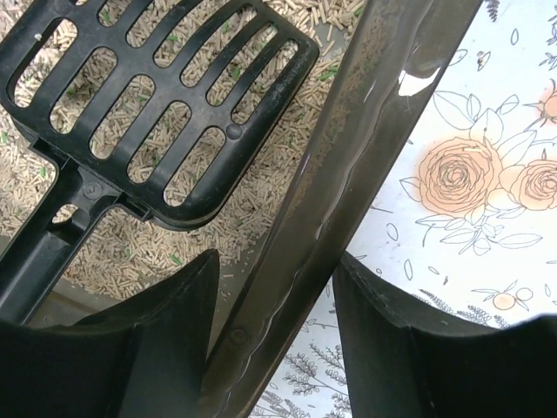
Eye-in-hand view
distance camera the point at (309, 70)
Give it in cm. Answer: By my estimate, the point at (309, 70) is 15.4 centimeters from the camera.
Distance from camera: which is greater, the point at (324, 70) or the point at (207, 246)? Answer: Checking the point at (324, 70) against the point at (207, 246), the farther from the camera turns out to be the point at (207, 246).
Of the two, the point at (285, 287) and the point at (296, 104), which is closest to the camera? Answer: Between the point at (296, 104) and the point at (285, 287), the nearer to the camera turns out to be the point at (285, 287).
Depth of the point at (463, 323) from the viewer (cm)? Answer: Relative to the camera, the point at (463, 323) sits at a depth of 7.3 centimeters.
